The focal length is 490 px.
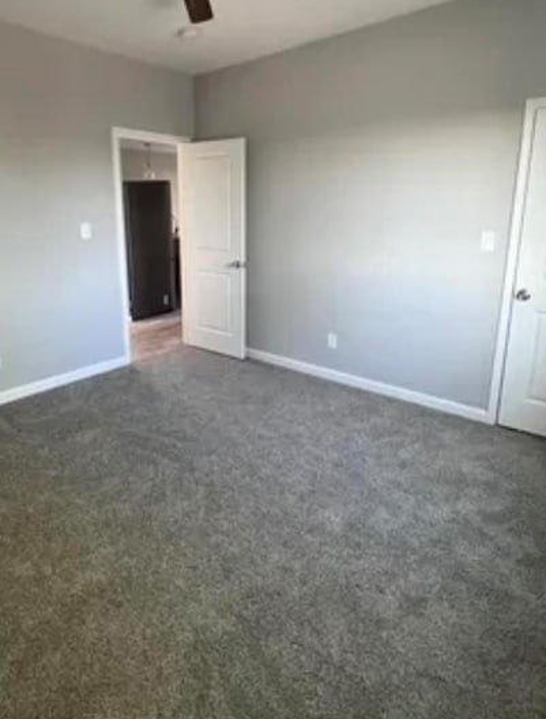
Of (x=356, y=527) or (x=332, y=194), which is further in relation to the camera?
(x=332, y=194)

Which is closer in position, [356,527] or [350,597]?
[350,597]

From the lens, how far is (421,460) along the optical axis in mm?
2898

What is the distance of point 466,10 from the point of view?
2.74m

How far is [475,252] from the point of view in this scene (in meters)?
3.10

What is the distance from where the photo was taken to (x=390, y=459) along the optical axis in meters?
2.90

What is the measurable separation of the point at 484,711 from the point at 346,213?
296 centimetres

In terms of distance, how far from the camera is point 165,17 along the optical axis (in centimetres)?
289

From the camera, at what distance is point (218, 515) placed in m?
2.39

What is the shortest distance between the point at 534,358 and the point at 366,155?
5.80 ft

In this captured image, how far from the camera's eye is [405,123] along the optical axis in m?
3.15

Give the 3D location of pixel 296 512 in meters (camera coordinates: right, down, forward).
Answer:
(0.11, 0.71, 2.43)

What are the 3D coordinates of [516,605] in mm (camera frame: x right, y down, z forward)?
(896, 884, 1937)

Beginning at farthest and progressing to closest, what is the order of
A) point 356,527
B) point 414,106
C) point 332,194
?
point 332,194 > point 414,106 > point 356,527

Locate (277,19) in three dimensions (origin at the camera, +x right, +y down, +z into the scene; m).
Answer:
(0.03, -2.27, 2.98)

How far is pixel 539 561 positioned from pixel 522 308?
1506mm

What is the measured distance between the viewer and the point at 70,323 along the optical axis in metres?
3.86

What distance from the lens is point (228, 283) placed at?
4.45 m

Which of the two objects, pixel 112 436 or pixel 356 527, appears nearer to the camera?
pixel 356 527

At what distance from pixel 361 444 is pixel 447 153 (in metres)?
1.94

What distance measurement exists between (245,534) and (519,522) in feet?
4.17

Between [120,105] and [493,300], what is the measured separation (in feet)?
10.6

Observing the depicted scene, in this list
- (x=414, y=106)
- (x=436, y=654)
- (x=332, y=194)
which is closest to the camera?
(x=436, y=654)
